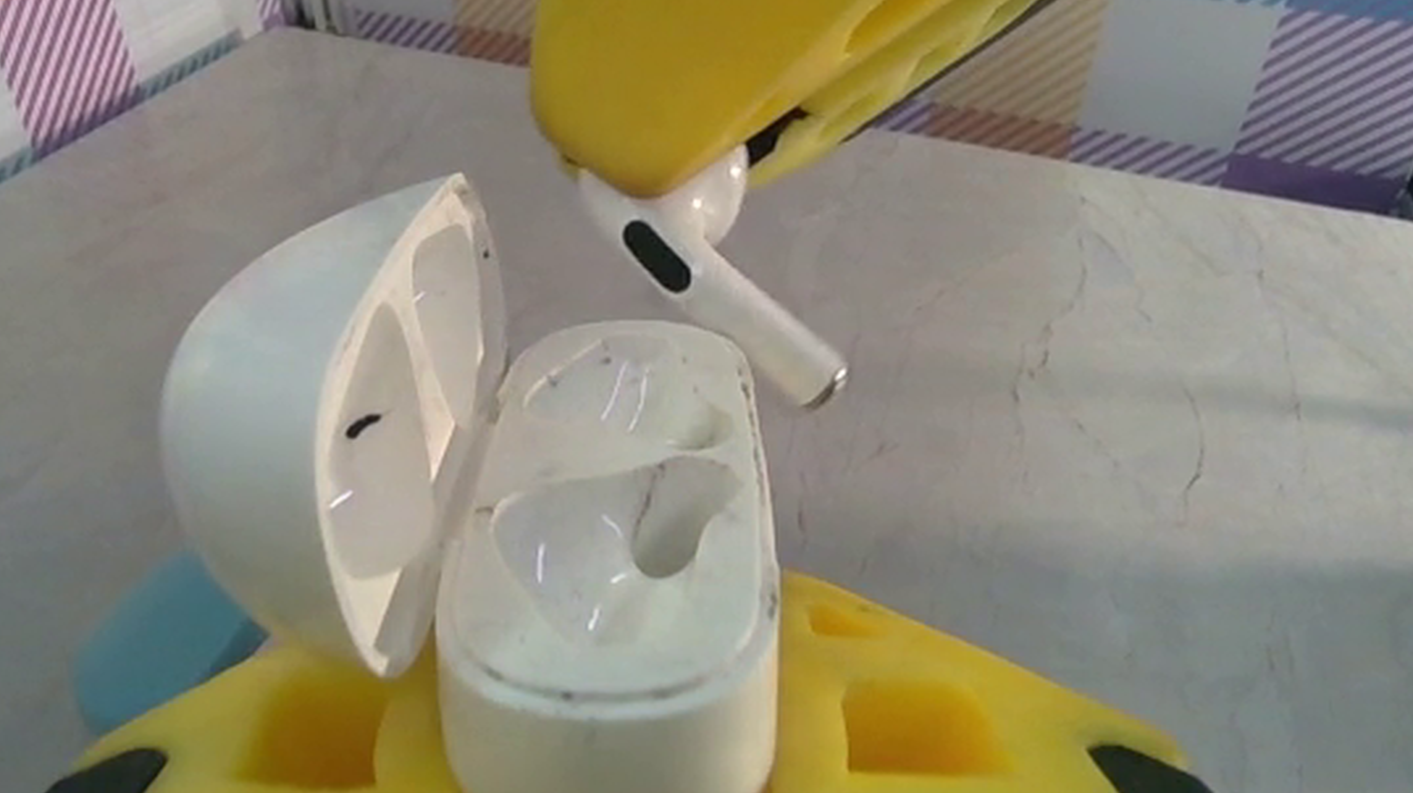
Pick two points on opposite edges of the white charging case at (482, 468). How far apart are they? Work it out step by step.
Physical span ≈ 4.4 cm
Opposite edges: (279, 247), (768, 779)
Span in the image = √((768 − 279)² + (779 − 247)²) = 723 px
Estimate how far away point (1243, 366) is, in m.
0.425
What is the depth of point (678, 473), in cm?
7.0
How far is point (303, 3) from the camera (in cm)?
78.9
